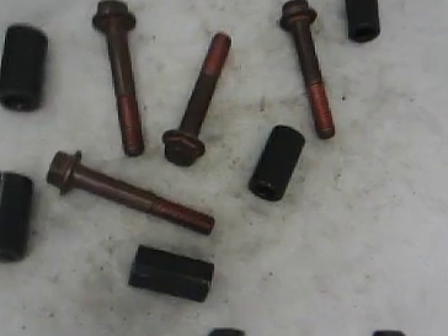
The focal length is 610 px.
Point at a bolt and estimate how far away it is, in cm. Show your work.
Position in the image: (132, 192)
Endpoints: (49, 166), (193, 208)
Apparent span = sqrt((193 - 49)^2 + (208 - 166)^2) = 150 px
True span: about 6.4 cm
Depth = focal length * true span / apparent span = 610 * 6.4 / 150 = 26.0 cm
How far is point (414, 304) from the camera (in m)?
0.299
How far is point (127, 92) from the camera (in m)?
0.284
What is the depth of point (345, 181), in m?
0.310
